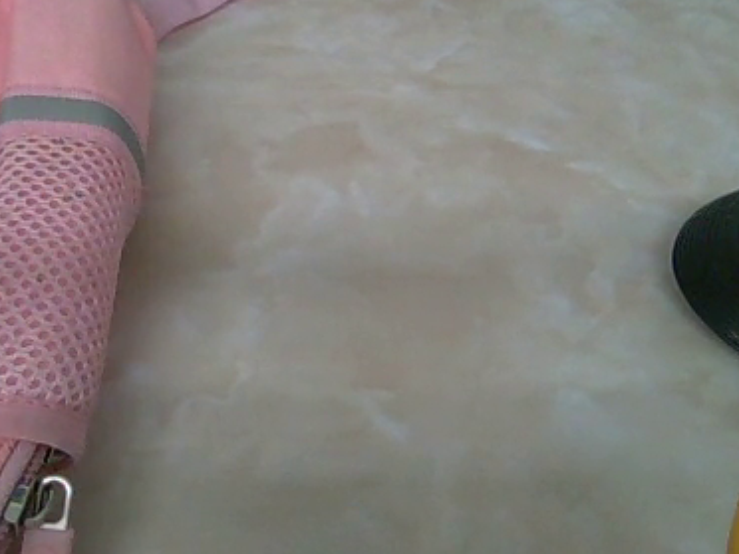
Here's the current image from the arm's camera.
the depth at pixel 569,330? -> 219 millimeters, roughly.
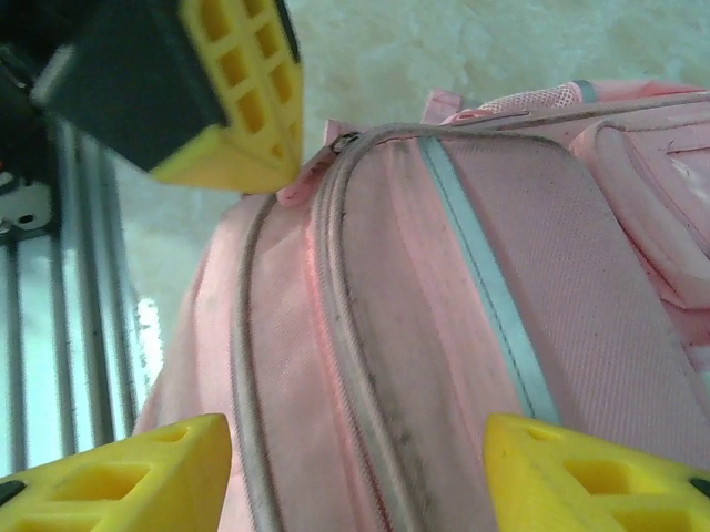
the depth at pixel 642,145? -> 234 millimeters, roughly.
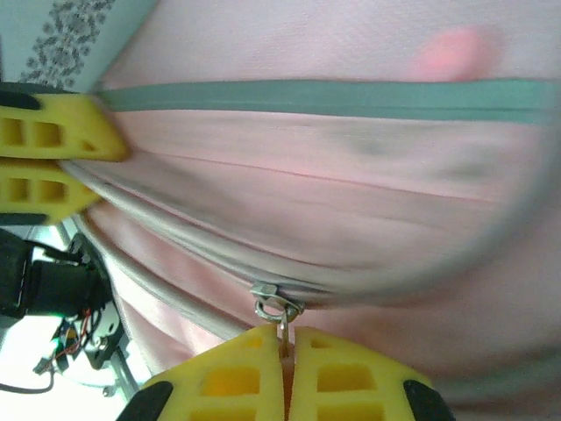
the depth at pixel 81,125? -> 145 millimeters, roughly.
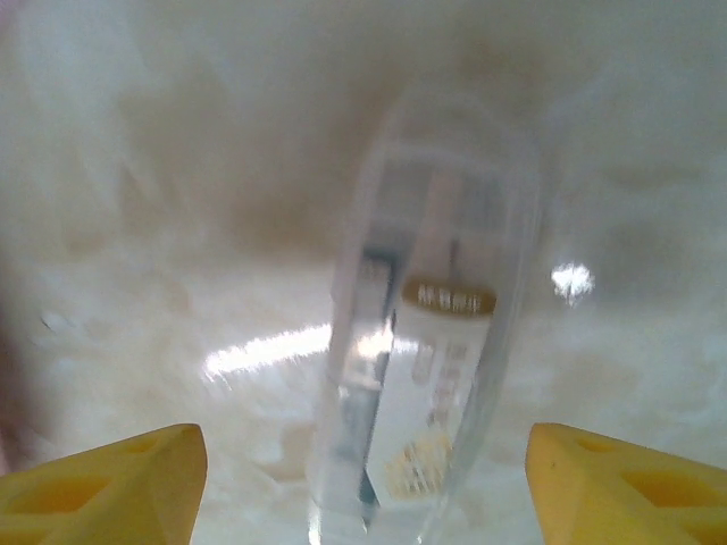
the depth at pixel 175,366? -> 144 millimeters, roughly.
